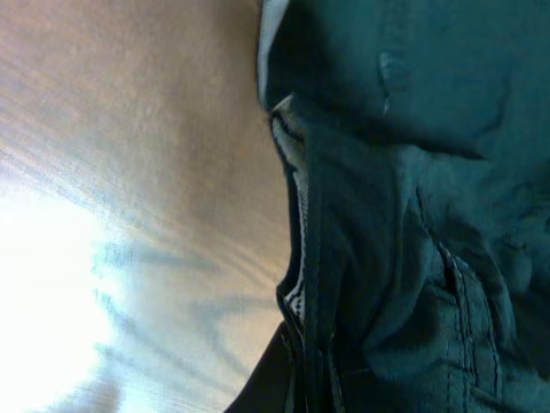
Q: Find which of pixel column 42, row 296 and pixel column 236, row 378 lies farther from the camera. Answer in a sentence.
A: In this photo, of pixel column 42, row 296 and pixel column 236, row 378, the more distant one is pixel column 236, row 378.
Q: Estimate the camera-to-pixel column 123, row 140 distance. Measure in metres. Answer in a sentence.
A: Relative to the camera, pixel column 123, row 140 sits at a depth of 0.257 m.
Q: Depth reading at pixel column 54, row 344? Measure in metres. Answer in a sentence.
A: Pixel column 54, row 344 is at a depth of 0.251 m.
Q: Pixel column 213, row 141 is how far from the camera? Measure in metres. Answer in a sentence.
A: Pixel column 213, row 141 appears at a camera distance of 0.277 m.
